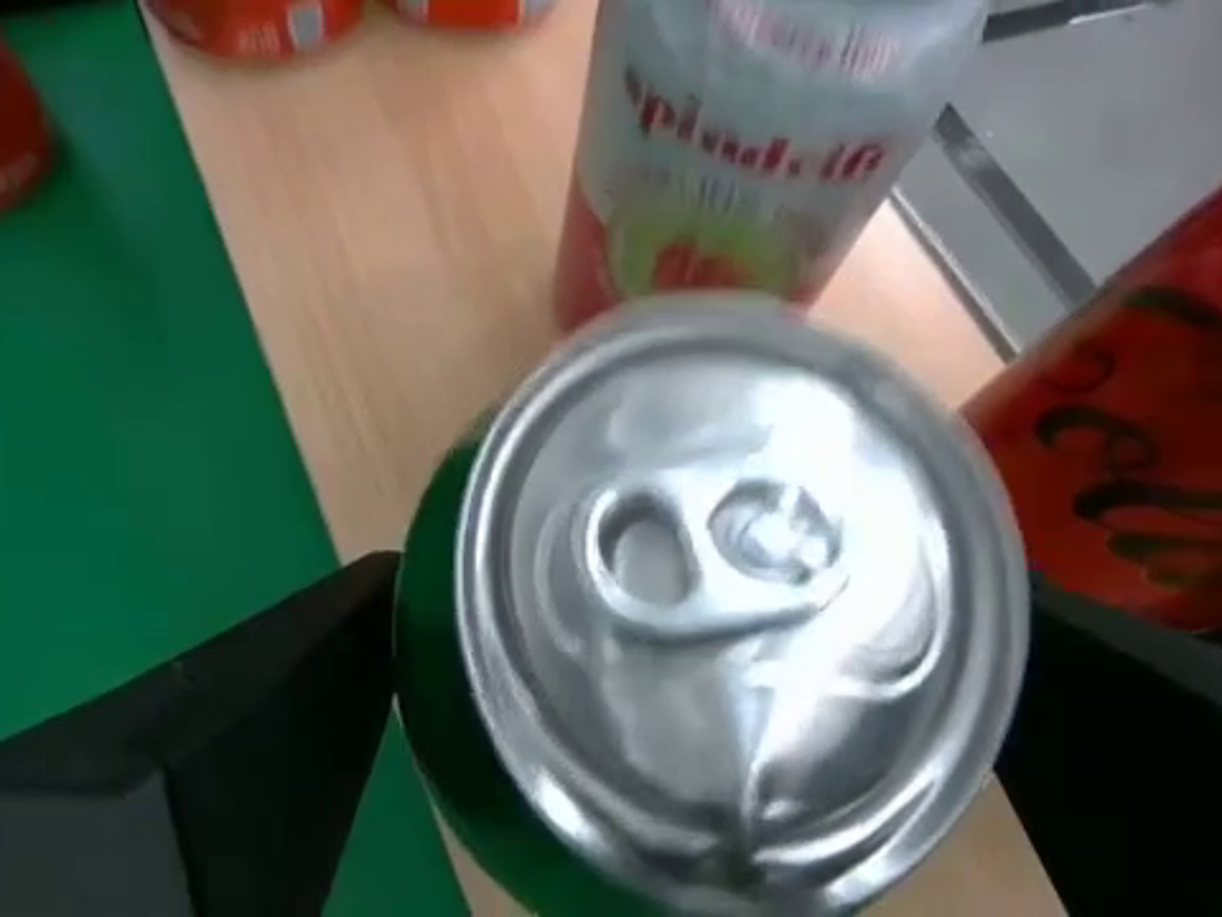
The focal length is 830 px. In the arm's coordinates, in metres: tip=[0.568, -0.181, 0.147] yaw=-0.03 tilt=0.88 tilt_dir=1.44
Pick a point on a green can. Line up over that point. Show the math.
Green can: pixel (709, 635)
Spot straight below the gripper: (688, 590)
Error right in the image ≈ -0.006 m, ignoring height (the point only appears right of the landing spot because of the viewpoint)
Error up in the image ≈ -0.016 m
Image right, in the arm's axes = (cos(yaw), sin(yaw)) = (cos(-0.03), sin(-0.03)) = (1.000, -0.030)
Image up, in the arm's axes = (-sin(yaw), cos(yaw)) = (0.030, 1.000)
Move = error right · image right + error up · image up = -0.006 · (1.000, -0.030) + (-0.016) · (0.030, 1.000) = (-0.006, -0.016) m
Goal = tip + move = (0.568, -0.181) + (-0.006, -0.016) = (0.562, -0.197) m
Length of the move = √((-0.006)² + (-0.016)²) = 0.017 m
Lined up to begin with (within 0.02 m)? 0.017 < 0.02, so yes
